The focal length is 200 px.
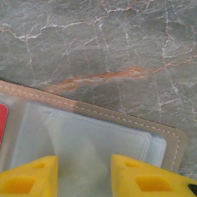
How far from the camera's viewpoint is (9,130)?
97 millimetres

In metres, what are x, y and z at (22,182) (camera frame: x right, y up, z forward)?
(-0.028, -0.031, 0.072)

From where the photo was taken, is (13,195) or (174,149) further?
(174,149)

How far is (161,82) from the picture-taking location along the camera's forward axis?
0.10 metres

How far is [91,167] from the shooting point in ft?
0.34

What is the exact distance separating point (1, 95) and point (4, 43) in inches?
1.07

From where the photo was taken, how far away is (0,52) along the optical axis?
96mm

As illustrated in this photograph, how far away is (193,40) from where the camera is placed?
100mm

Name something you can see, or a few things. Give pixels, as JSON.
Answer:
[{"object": "empty clear pocket", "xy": [87, 132]}]

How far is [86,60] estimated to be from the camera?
3.88 inches

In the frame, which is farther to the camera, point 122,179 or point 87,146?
point 87,146

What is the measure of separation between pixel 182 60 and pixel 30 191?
0.09 meters

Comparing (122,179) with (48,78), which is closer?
(122,179)

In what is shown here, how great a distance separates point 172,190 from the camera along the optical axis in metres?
0.07

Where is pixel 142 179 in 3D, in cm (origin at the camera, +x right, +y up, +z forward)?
(1.6, -3.0, 7.4)

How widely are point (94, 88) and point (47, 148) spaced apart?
0.131ft

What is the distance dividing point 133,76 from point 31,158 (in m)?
0.07

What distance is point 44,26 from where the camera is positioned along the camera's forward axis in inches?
3.79
